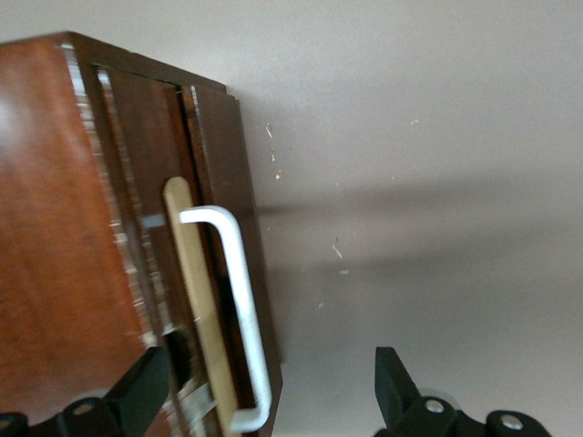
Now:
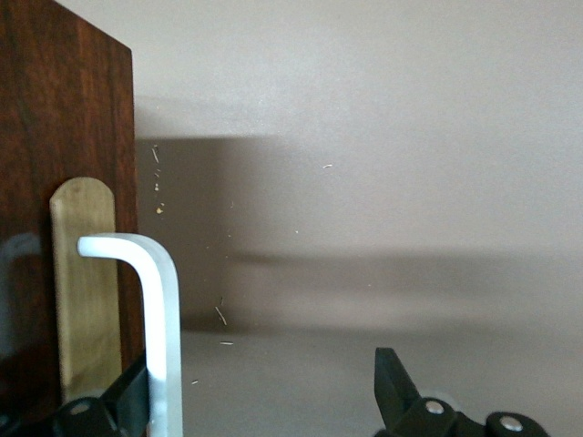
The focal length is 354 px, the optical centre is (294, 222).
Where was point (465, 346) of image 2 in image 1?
[532, 245]
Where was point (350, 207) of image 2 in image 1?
[434, 151]
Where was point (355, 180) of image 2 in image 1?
[437, 129]
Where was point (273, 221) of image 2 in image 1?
[373, 171]
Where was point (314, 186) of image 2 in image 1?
[404, 138]
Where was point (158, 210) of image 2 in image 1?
[277, 176]
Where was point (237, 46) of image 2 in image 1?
[329, 31]
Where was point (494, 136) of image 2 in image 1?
[549, 77]
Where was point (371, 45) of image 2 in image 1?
[443, 14]
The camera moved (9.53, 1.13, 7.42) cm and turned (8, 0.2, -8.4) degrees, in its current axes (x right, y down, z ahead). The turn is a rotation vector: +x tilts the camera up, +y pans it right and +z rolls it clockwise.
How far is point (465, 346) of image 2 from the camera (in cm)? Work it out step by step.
Same point in image 1: (532, 245)
Lens distortion: small
Corrected for the turn = (532, 245) rotated by (-8, -0.2, 8.4) degrees = (527, 331)
Disparity in x = 527 - 465 = 62 px
Pixels from centre = 527 - 294 = 233 px
Depth = (focal length * move right - pixels from centre * move ahead) / disparity = (354 * 9.53 - 233 * 7.42) / 62 = (3373.62 - 1728.86) / 62 = 1644.76 / 62 = 26.5 cm
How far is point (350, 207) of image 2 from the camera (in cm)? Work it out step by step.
Same point in image 1: (434, 151)
Lens distortion: small
Corrected for the turn = (434, 151) rotated by (-8, -0.2, 8.4) degrees = (436, 222)
Disparity in x = 436 - 350 = 86 px
Pixels from centre = 436 - 294 = 142 px
Depth = (focal length * move right - pixels from centre * move ahead) / disparity = (354 * 9.53 - 142 * 7.42) / 86 = (3373.62 - 1053.64) / 86 = 2319.98 / 86 = 27.0 cm
